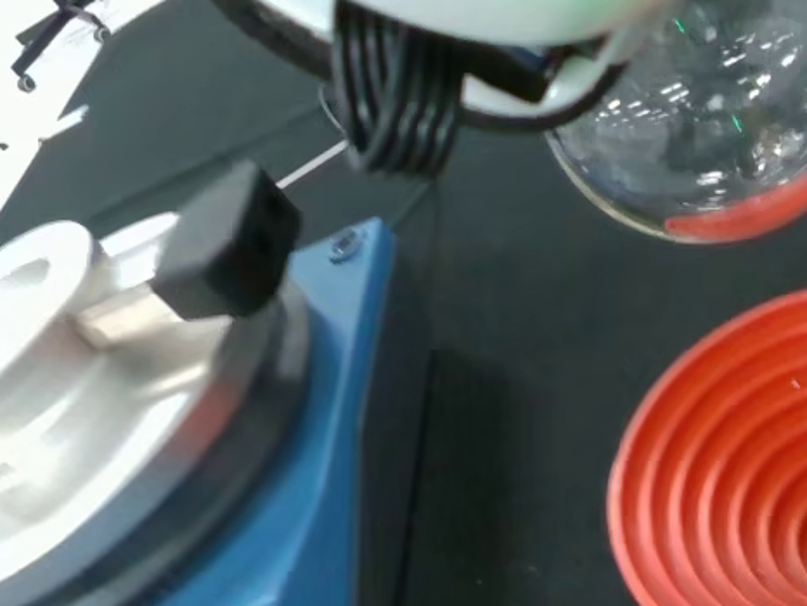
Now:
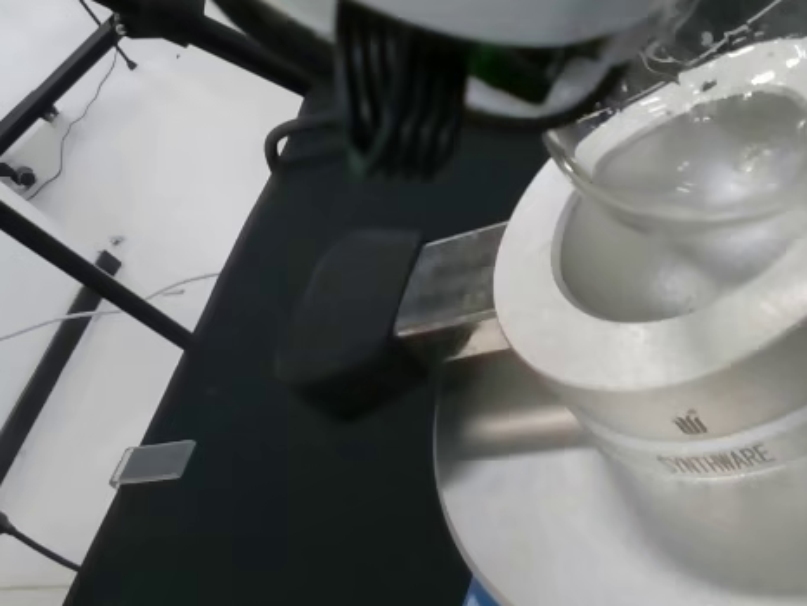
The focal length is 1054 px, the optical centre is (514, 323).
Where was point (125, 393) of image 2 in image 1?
out of view
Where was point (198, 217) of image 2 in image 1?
out of view
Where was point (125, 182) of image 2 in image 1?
out of view
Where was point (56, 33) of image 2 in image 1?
out of view
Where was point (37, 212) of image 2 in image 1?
out of view
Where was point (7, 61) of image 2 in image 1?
out of view
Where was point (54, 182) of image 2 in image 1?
out of view
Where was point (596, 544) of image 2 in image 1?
out of view
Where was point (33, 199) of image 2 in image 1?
out of view
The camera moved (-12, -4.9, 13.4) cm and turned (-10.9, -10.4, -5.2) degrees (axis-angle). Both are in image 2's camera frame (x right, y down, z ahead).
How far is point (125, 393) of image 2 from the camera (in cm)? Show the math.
Match in image 1: out of view, so can't triangulate
Depth: about 191.1 cm
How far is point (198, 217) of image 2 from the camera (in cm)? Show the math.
Match in image 1: out of view, so can't triangulate
Depth: about 218.9 cm
